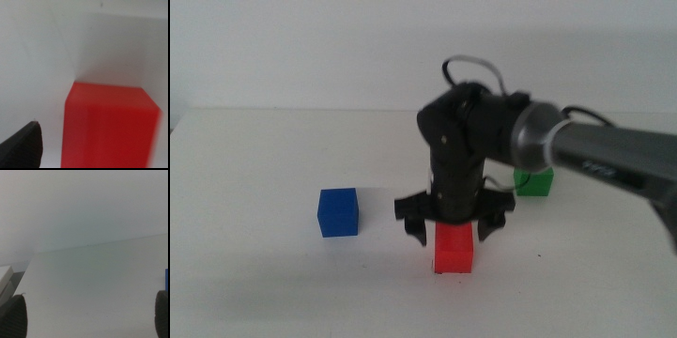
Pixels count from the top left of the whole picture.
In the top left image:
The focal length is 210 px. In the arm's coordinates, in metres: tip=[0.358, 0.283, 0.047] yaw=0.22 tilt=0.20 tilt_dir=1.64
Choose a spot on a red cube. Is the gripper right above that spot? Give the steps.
Red cube: at (110, 123)
Where the gripper would land: (103, 141)
Gap right in the image ~ 0.004 m
Gap up in the image ~ 0.011 m
Image right, in the arm's axes = (cos(yaw), sin(yaw)) = (cos(0.22), sin(0.22)) = (0.976, 0.218)
Image up, in the arm's axes = (-sin(yaw), cos(yaw)) = (-0.218, 0.976)
Move = gap right * image right + gap up * image up = 0.004 * (0.976, 0.218) + 0.011 * (-0.218, 0.976) = (0.002, 0.012) m
New position = tip + move = (0.358, 0.283) + (0.002, 0.012) = (0.360, 0.295) m
Length of the move = sqrt(0.002**2 + 0.012**2) = 0.012 m
Lined up (within 0.02 m)? 0.012 < 0.02, so yes
